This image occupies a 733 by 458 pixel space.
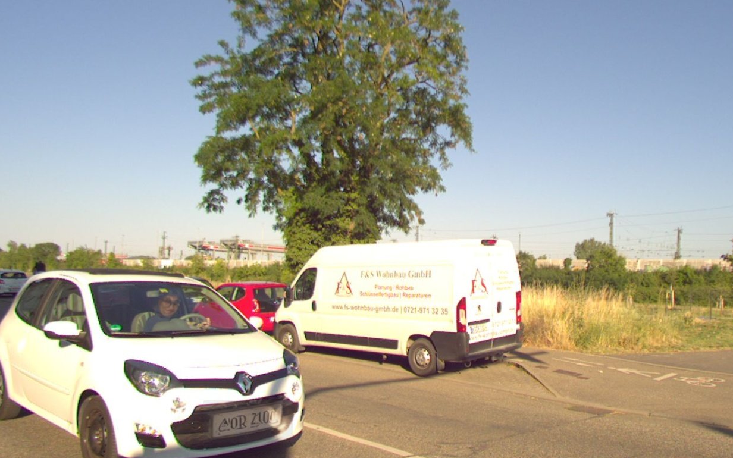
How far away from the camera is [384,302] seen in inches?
448

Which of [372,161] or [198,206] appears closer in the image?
[372,161]

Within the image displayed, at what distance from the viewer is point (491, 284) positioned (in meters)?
10.8

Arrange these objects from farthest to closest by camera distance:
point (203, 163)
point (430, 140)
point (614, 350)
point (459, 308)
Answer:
point (430, 140) → point (203, 163) → point (614, 350) → point (459, 308)

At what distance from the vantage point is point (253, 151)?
25362 millimetres

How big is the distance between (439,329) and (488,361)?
1937 millimetres

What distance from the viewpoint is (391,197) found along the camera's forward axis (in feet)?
75.1

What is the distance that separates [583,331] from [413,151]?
38.9ft

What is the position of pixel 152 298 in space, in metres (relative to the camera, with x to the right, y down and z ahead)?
(-2.15, 0.68, 6.22)

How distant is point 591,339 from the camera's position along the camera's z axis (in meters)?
14.0

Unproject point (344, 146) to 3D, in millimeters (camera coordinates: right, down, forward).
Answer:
(-810, -3003, 22702)

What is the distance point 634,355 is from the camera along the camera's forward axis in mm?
13399

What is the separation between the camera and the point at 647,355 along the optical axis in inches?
525

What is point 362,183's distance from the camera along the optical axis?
2335 cm

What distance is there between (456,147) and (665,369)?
17.4 metres

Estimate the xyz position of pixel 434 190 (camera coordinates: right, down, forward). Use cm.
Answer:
(272, -147, 2348)

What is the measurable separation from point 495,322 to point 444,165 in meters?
16.4

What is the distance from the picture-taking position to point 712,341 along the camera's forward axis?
18213 mm

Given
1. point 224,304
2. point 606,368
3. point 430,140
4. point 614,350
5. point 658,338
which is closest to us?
point 224,304

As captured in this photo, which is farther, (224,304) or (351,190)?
(351,190)

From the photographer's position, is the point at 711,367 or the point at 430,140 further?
the point at 430,140

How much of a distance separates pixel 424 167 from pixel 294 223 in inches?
228

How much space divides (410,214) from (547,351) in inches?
444
